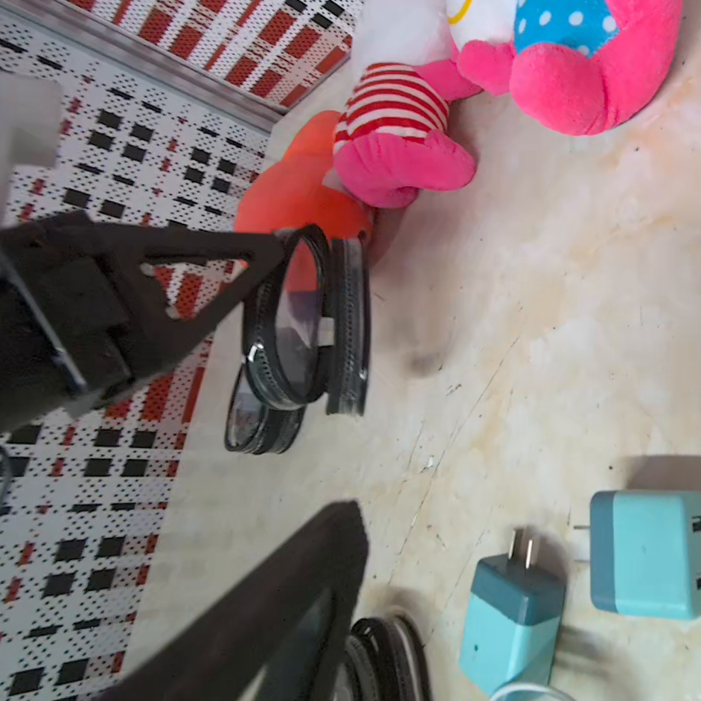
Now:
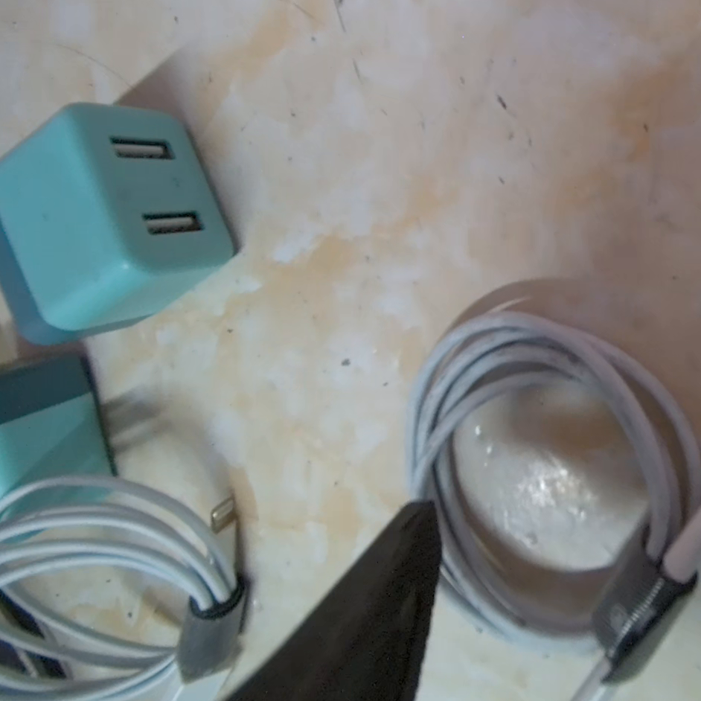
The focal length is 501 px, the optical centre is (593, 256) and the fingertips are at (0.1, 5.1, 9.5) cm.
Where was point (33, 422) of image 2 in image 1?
[542, 627]
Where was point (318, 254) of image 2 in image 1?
out of view
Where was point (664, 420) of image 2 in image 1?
out of view
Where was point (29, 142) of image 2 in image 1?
[648, 497]
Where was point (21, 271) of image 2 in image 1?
[613, 568]
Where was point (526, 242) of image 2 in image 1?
out of view
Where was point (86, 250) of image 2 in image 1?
[663, 585]
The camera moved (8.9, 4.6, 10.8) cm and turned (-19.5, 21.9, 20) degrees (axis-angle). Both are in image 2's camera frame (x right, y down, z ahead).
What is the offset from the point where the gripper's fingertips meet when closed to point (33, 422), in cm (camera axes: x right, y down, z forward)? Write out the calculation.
Same point in image 1: (542, 627)
Lens distortion: small
Corrected for the turn = (542, 627) rotated by (19.5, -21.9, -20) degrees = (456, 452)
Disparity in x = 456 - 33 = 423 px
Pixels from centre = 456 - 593 = -137 px
Depth = (focal length × move right - pixels from centre × move ahead) / disparity = (501 × 8.9 - (-137) × 10.8) / 423 = (4458.9 - (-1479.6)) / 423 = 5938.5 / 423 = 14.0 cm
Right of the camera ≈ -15.7 cm
Down from the camera ≈ 4.3 cm
From the fingertips = (right, down, depth) - fingertips = (-15.7, 4.3, 14.0) - (0.1, 5.1, 9.5) = (-15.8, -0.8, 4.5) cm
Between the fingers? no
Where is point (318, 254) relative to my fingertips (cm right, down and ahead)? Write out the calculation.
Same point in image 1: out of view, so can't triangulate
Depth by eye ≈ 12.7 cm
Right of the camera = (x - centre x) × depth / focal length = (318 - 593) × 12.7 / 501 = -7.0 cm
Down from the camera = (y - centre y) × depth / focal length = (254 - 256) × 12.7 / 501 = -0.1 cm
From the fingertips = (right, down, depth) - fingertips = (-7.0, -0.1, 12.7) - (0.1, 5.1, 9.5) = (-7.1, -5.2, 3.2) cm
Between the fingers? no
